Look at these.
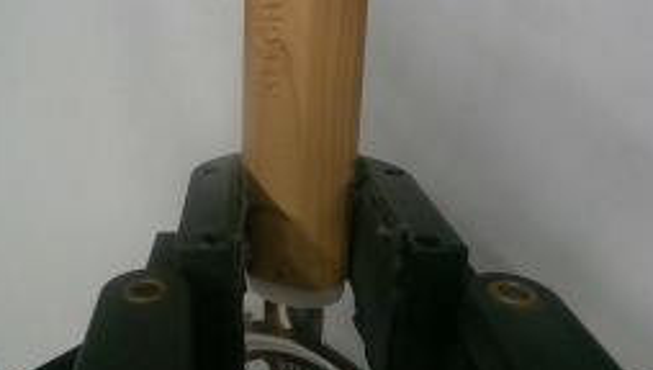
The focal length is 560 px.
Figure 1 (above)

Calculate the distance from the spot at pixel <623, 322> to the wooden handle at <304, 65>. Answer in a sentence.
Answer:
It's about 4.5 inches.
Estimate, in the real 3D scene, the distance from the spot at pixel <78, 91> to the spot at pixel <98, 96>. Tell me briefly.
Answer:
0.3 inches
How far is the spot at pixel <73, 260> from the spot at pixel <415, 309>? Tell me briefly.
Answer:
roughly 4.7 inches
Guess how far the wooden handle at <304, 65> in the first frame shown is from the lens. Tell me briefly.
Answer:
3.6 inches from the camera.
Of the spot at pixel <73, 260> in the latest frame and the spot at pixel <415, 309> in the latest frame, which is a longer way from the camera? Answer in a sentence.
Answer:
The spot at pixel <73, 260> in the latest frame is further.
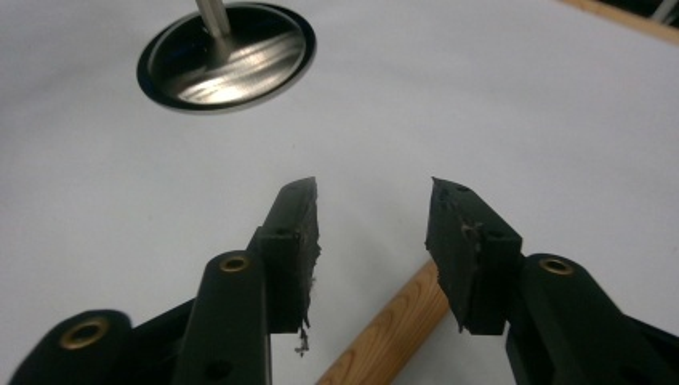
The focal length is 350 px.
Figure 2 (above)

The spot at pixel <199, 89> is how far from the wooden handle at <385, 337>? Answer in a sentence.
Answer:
That's roughly 8.5 inches.
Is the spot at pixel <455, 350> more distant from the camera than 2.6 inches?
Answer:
Yes.
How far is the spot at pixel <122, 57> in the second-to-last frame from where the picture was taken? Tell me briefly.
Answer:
Looks like 7.2 inches.
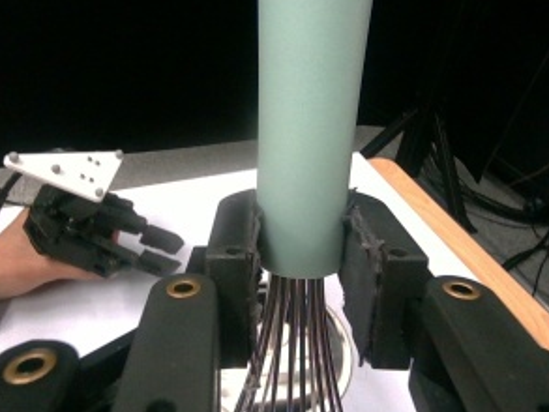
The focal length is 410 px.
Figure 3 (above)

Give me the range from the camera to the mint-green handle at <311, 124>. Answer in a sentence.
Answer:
It's about 3.5 inches away.
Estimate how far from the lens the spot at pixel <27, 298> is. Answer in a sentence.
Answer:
The spot at pixel <27, 298> sits about 15.3 inches away.
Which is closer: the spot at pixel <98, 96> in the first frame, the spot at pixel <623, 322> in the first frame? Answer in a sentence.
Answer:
It's the spot at pixel <623, 322> in the first frame.
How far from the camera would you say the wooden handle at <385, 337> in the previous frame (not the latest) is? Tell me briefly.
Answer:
5.5 inches, roughly.
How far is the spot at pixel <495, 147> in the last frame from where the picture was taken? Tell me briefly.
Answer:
Depth: 54.5 inches.
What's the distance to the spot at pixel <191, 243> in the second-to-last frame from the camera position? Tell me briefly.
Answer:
7.6 inches.
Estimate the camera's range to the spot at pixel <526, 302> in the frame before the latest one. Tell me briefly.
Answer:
Looks like 2.6 inches.
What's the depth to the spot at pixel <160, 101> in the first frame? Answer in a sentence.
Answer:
I'd say 7.0 inches.
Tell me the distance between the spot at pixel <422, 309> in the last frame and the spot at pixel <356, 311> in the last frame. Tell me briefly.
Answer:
Just about 0.8 inches.
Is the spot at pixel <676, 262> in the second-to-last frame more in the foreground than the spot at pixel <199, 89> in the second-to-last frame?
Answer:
Yes.
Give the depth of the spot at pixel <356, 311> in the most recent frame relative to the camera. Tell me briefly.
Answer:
Estimated at 3.5 inches.
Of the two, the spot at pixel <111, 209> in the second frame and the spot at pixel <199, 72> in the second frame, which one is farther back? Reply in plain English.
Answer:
Looks like the spot at pixel <199, 72> in the second frame.
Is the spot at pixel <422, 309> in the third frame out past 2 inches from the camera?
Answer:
Yes.
